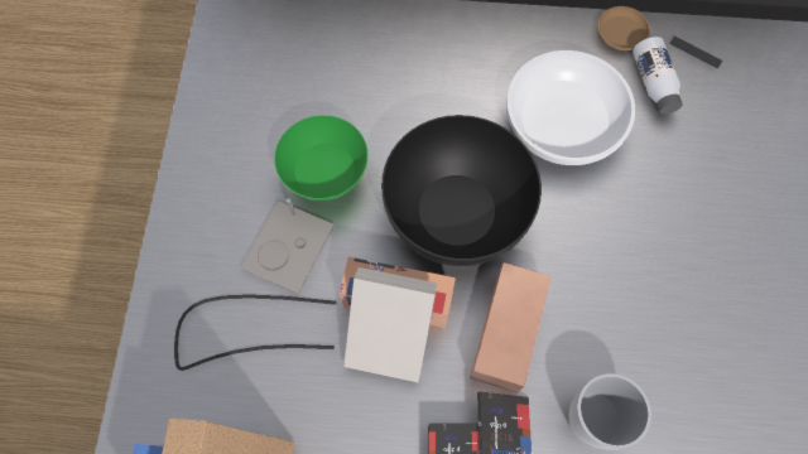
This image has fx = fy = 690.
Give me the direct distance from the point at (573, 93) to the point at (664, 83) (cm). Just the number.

11.8

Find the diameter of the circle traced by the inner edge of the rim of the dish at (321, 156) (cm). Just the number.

11.6

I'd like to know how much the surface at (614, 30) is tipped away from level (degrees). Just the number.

0

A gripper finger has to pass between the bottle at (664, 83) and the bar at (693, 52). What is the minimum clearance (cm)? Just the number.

2.7

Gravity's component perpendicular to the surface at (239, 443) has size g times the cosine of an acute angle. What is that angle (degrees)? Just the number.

78

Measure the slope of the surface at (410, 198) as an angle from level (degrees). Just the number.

37

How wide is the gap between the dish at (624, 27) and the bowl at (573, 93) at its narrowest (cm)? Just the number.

5.5

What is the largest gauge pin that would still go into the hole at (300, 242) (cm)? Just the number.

1.5

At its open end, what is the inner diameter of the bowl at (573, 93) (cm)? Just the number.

15.8

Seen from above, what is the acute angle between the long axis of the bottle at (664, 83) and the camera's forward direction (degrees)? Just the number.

10

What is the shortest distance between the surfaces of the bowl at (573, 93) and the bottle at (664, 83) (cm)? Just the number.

3.7

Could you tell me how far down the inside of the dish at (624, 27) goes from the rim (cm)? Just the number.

1.1

